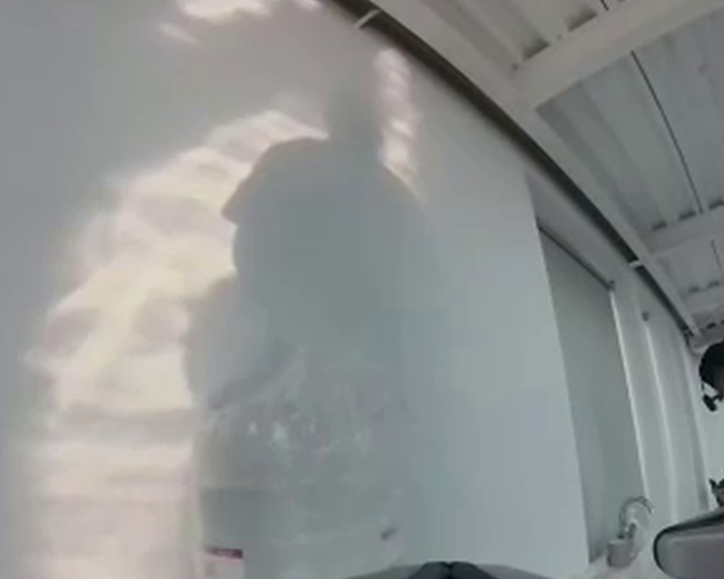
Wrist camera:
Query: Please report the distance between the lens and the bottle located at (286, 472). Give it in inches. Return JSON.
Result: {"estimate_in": 14}
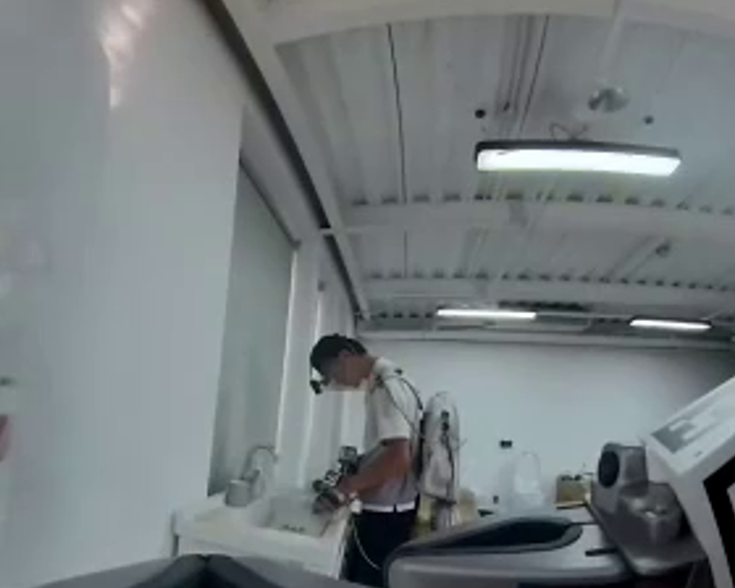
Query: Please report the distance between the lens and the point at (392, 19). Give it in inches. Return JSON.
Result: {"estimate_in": 63}
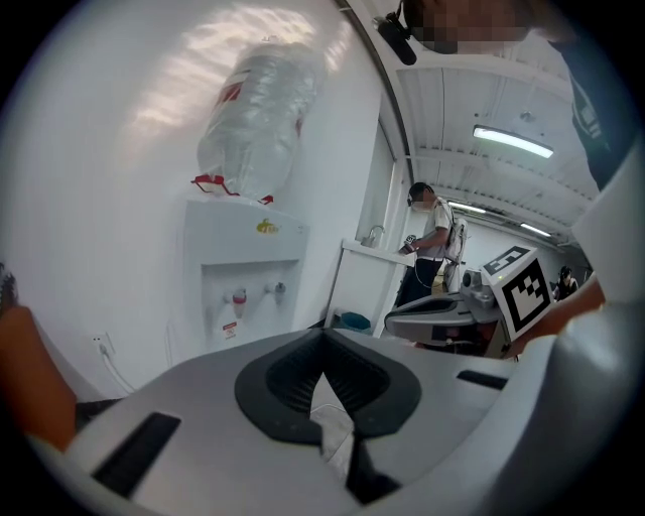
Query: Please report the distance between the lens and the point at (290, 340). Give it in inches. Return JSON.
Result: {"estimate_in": 4}
